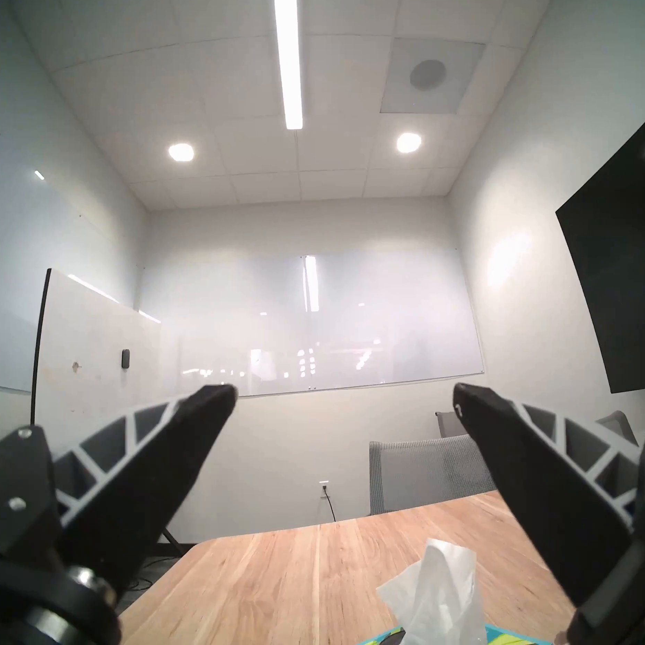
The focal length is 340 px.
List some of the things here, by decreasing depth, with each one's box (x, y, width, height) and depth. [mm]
wall whiteboard: [141, 248, 342, 148], 2986 mm
round recessed ceiling light: [396, 132, 25, 21], 2683 mm
gray mesh chair: [435, 410, 32, 28], 2546 mm
round recessed ceiling light: [168, 143, 26, 19], 2515 mm
round recessed ceiling light: [410, 59, 36, 32], 2085 mm
gray mesh chair: [597, 410, 41, 35], 1186 mm
gray mesh chair: [369, 435, 126, 79], 1171 mm

